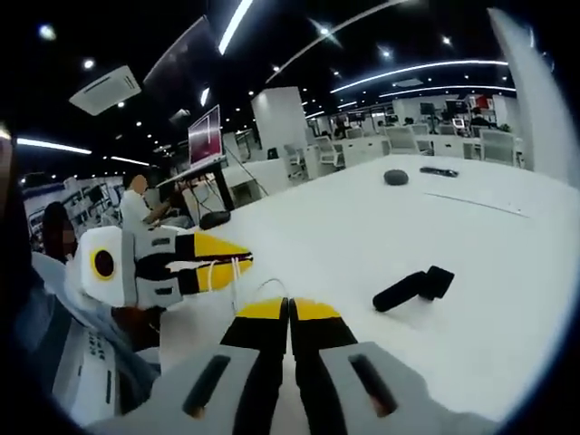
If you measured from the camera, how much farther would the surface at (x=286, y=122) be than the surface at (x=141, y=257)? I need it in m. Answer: 3.98
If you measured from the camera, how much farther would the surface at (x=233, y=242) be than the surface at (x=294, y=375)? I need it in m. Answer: 0.27
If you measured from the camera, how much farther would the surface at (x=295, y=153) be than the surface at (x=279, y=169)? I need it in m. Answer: 1.96
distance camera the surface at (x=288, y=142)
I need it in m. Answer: 4.19
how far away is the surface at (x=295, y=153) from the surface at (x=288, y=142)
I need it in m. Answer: 0.35
